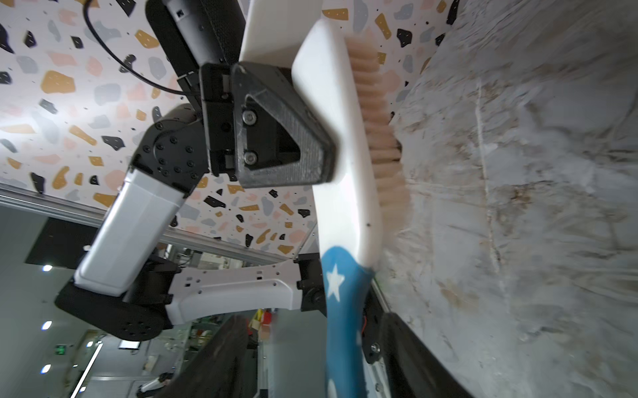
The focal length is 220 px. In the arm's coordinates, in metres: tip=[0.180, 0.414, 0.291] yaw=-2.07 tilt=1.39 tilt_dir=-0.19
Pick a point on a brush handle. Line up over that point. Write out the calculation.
Brush handle: pixel (346, 277)
Going straight down, the gripper lands at: (573, 379)
Gap right in the picture ≈ 0.030 m (measured in the arm's xy plane; from this camera angle, the point appears left of the landing spot)
Gap up in the picture ≈ 0.007 m
Picture right, in the arm's axes = (cos(yaw), sin(yaw)) = (cos(-2.07), sin(-2.07)) = (-0.479, -0.878)
Picture up, in the arm's axes = (-sin(yaw), cos(yaw)) = (0.878, -0.479)
Move = gap right · picture right + gap up · picture up = 0.030 · (-0.479, -0.878) + 0.007 · (0.878, -0.479) = (-0.008, -0.030) m
Goal = tip + move = (0.180, 0.414) + (-0.008, -0.030) = (0.172, 0.384) m
Length of the move = √((-0.008)² + (-0.030)²) = 0.031 m
Lined up already (within 0.02 m)? 0.031 ≥ 0.02, so no
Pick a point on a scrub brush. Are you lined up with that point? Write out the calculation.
Scrub brush: pixel (362, 202)
Going straight down, the gripper lands at: (573, 379)
Gap right in the picture ≈ 0.049 m (measured in the arm's xy plane; from this camera angle, the point appears left of the landing spot)
Gap up in the picture ≈ 0.023 m
Picture right, in the arm's axes = (cos(yaw), sin(yaw)) = (cos(-2.07), sin(-2.07)) = (-0.479, -0.878)
Picture up, in the arm's axes = (-sin(yaw), cos(yaw)) = (0.878, -0.479)
Move = gap right · picture right + gap up · picture up = 0.049 · (-0.479, -0.878) + 0.023 · (0.878, -0.479) = (-0.003, -0.054) m
Goal = tip + move = (0.180, 0.414) + (-0.003, -0.054) = (0.177, 0.360) m
Length of the move = √((-0.003)² + (-0.054)²) = 0.054 m
Lined up (within 0.02 m)? 0.054 ≥ 0.02, so no
